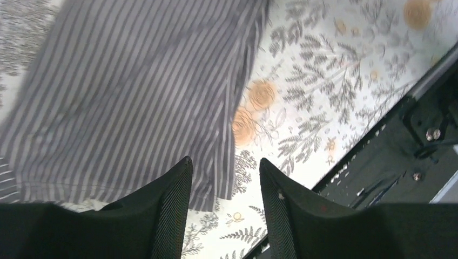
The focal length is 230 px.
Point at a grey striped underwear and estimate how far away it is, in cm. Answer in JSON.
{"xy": [132, 86], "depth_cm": 20.9}
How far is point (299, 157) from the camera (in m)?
0.249
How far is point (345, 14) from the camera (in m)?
0.254
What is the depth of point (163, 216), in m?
0.080
